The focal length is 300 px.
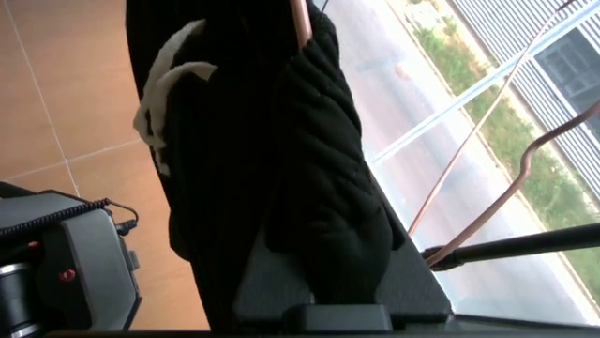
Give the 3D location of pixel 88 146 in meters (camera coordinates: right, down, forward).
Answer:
(-0.670, -0.074, 0.967)

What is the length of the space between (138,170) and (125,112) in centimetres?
22.1

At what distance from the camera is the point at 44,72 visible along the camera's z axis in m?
1.014

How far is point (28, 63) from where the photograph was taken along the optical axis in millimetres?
1010

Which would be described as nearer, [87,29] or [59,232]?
[59,232]

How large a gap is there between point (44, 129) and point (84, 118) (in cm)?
11.5

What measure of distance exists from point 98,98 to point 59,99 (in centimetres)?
11.6

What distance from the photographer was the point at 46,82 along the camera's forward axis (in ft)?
3.296

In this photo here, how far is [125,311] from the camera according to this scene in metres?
0.760

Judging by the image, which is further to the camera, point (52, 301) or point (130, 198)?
point (130, 198)

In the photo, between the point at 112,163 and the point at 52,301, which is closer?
the point at 52,301

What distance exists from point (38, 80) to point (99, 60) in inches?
7.72

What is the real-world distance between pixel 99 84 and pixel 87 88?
0.130ft

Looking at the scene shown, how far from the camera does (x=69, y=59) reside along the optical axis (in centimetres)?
105.3

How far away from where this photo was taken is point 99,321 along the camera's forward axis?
28.44 inches

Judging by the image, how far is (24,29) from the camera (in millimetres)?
1046

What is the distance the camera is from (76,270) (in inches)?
27.64

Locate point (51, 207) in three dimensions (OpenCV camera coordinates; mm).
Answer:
(-584, 90, 712)

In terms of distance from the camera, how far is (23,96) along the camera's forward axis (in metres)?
0.970

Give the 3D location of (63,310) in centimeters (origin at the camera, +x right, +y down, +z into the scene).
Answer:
(-53.7, 32.3, 68.9)

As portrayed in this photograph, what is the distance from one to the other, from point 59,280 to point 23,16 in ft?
3.186
